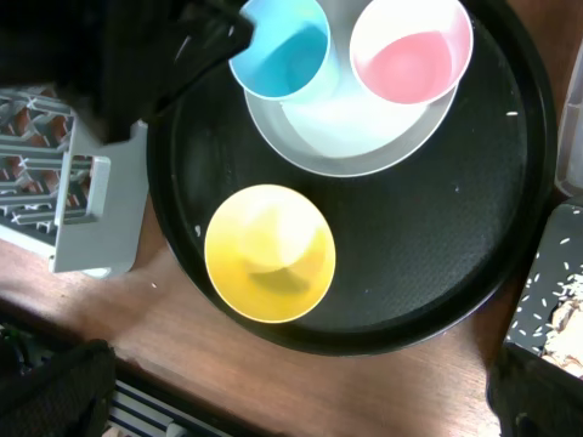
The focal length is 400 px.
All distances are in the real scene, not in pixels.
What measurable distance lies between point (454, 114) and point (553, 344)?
209 millimetres

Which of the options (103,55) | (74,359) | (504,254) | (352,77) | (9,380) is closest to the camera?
(74,359)

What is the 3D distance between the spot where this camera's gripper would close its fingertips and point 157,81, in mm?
135

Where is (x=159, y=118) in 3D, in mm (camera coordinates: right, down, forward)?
(-133, -102, 401)

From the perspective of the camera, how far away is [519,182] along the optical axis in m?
0.32

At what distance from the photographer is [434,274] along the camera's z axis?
34.8cm

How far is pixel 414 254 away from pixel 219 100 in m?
0.24

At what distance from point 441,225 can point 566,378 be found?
283 mm

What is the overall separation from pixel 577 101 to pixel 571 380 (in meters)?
0.31

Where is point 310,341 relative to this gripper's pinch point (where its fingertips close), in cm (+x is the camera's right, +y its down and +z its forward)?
(1.6, 8.5, 28.7)

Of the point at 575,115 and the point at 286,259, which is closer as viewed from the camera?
the point at 575,115

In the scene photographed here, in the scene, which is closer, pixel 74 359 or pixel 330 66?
pixel 74 359

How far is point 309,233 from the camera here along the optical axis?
37.3 centimetres

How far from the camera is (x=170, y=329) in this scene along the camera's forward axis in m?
0.44

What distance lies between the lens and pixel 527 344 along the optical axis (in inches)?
12.90

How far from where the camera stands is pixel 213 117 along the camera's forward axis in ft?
1.31

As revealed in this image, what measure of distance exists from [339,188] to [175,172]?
176 millimetres

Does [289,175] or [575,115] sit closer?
[575,115]

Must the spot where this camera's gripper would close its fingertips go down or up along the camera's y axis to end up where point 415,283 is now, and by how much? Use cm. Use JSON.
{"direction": "down", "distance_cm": 2.4}

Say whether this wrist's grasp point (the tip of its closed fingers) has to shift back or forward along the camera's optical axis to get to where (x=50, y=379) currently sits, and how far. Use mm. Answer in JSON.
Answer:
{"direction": "back", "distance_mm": 22}

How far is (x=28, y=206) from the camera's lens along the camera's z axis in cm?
42.9

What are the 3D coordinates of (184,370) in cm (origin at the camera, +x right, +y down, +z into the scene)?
(-12.0, 17.0, 44.2)

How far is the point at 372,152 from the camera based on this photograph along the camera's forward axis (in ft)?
1.16

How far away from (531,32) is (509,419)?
331 mm

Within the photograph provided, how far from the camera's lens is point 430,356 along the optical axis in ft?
1.18

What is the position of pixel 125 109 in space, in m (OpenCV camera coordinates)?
(-0.068, -0.045, 0.163)

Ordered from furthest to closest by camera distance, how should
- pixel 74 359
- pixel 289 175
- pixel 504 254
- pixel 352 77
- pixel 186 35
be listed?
pixel 289 175, pixel 352 77, pixel 504 254, pixel 186 35, pixel 74 359
